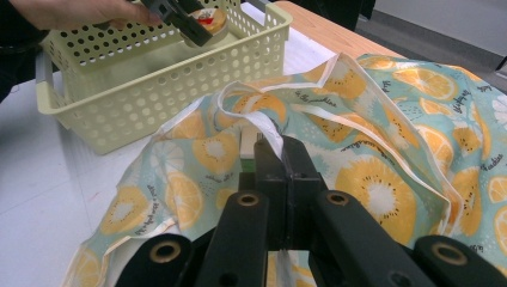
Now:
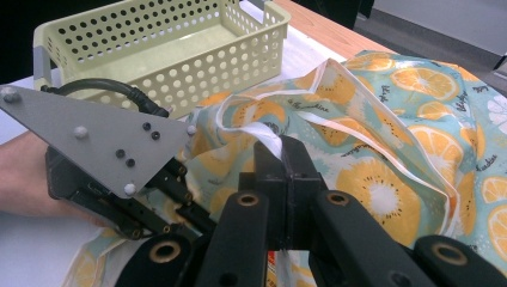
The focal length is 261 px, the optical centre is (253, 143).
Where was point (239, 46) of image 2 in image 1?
[241, 48]
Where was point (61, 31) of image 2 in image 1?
[63, 35]
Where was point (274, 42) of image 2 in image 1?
[275, 44]
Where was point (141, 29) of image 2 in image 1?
[143, 31]
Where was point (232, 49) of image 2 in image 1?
[234, 52]
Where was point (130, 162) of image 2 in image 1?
moved
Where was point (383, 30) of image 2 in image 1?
[384, 31]
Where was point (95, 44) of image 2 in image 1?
[96, 47]
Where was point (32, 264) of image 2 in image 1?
[34, 268]
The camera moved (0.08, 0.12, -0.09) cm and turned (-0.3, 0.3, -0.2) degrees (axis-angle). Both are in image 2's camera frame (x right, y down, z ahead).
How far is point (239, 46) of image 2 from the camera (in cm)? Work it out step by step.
In image 1: (241, 48)
Lens distortion: small
With the camera's turn undone = (241, 48) rotated by (0.3, -0.3, 0.2) degrees = (240, 46)
Shift in x = 240 − 239 = 1 px, too small to triangulate
Depth ≈ 30.7 cm
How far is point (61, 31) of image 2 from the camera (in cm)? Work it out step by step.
In image 1: (63, 35)
Lens distortion: small
With the camera's turn undone = (63, 35) rotated by (0.3, -0.3, 0.2) degrees = (61, 32)
Shift in y = 32 − 31 = 1 px, too small to triangulate
Depth ≈ 37.9 cm
